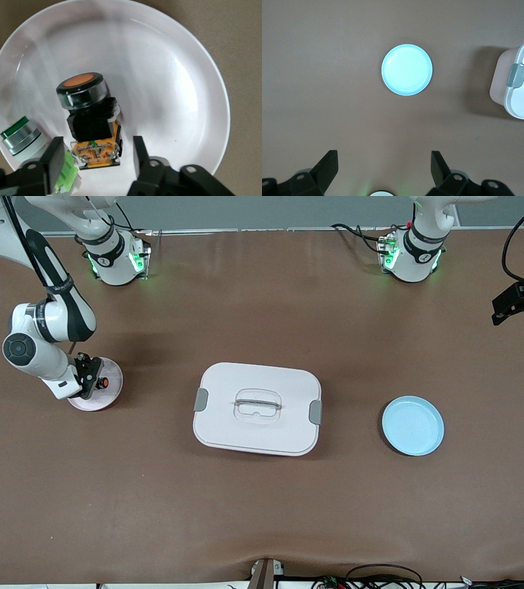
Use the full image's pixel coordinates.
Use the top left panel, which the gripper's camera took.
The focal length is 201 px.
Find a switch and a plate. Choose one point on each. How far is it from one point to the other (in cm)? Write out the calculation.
Switch: pixel (84, 103), depth ≈ 13.4 cm
Plate: pixel (166, 72), depth ≈ 15.1 cm
Offset in the image plane ≈ 6.4 cm
Depth offset = 15.1 - 13.4 = 1.7 cm
Straight-line distance = √(offset in the image plane² + depth offset²) = √(6.4² + 1.7²) = 6.6 cm
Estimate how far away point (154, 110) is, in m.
0.160
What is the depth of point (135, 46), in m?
0.150
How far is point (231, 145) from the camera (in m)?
0.160
